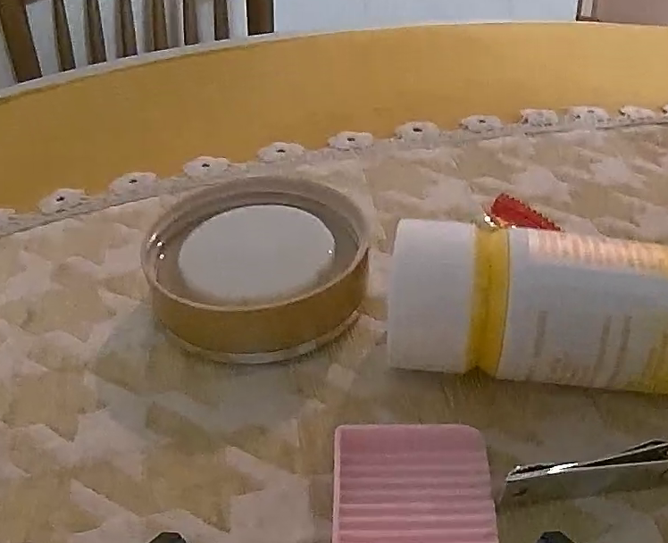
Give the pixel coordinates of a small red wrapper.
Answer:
(526, 213)

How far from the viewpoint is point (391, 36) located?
0.448 metres

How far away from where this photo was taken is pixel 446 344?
17.8 cm

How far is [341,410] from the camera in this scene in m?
0.192

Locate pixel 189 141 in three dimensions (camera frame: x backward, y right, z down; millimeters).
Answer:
(-332, -73, -67)

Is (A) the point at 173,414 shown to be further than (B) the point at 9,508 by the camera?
Yes

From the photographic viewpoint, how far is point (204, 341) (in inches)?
8.04

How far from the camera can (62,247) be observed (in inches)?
10.41

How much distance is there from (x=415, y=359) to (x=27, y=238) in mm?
183

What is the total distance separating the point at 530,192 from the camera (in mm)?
286

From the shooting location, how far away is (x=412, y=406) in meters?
0.193

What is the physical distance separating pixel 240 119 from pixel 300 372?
188mm

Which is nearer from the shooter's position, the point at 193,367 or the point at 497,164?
the point at 193,367

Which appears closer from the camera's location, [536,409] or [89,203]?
[536,409]

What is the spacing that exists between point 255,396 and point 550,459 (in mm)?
88

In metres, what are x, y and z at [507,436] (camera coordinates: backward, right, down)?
(-0.182, 0.050, 0.046)

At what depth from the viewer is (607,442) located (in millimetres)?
179

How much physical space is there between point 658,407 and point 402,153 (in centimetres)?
17.3
